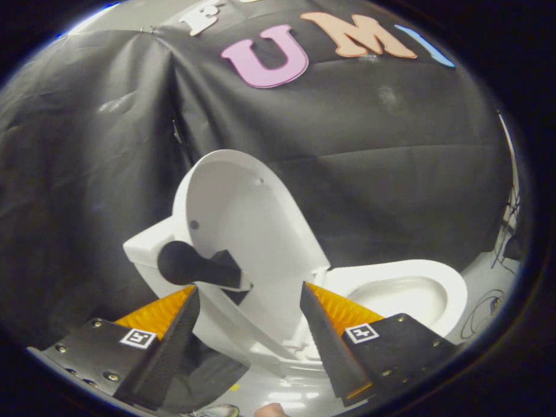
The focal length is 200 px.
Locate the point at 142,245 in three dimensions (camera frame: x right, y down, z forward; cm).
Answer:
(-16.7, 5.3, 19.7)

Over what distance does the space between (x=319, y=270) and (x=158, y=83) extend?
3.136ft

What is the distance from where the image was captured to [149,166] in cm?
48.5

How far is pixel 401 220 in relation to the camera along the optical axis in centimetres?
60.8

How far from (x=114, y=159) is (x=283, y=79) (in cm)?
64.8

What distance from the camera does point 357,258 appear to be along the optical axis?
729 millimetres

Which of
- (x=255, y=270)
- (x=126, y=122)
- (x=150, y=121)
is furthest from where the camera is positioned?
(x=150, y=121)

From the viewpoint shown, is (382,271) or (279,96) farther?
(279,96)

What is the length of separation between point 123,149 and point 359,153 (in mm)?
746

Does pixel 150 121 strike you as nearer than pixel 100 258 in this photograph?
No

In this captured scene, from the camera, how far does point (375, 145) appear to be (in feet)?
1.837

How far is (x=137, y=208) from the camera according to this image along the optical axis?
1.477ft

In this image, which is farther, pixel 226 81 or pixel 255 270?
pixel 226 81

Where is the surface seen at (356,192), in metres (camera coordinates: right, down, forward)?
(0.273, -0.064, 0.643)

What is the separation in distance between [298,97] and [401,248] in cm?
73.3

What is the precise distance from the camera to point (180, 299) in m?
0.109

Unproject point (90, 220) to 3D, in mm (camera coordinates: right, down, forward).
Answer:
(-521, 34, 358)

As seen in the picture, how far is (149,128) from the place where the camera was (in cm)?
48.3

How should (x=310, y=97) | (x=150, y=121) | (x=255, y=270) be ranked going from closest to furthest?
(x=255, y=270) < (x=150, y=121) < (x=310, y=97)

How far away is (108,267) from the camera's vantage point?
1.236 feet

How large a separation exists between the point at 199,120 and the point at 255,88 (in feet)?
0.852

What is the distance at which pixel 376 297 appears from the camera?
1.451 feet

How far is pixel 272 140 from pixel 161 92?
0.489 metres
